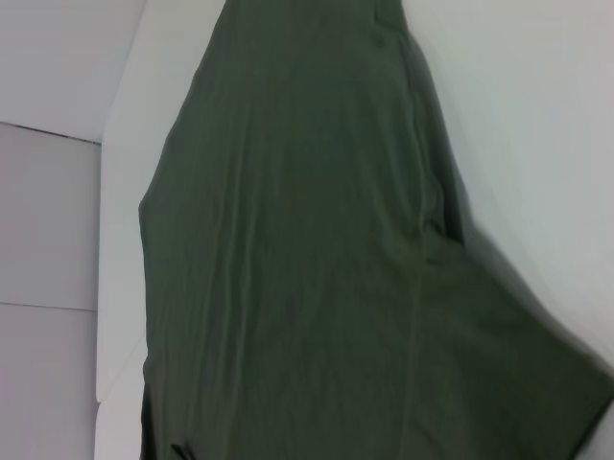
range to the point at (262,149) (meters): 0.473
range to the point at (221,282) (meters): 0.509
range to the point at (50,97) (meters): 1.115
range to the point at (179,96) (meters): 0.735
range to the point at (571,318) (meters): 0.211
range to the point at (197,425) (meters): 0.507
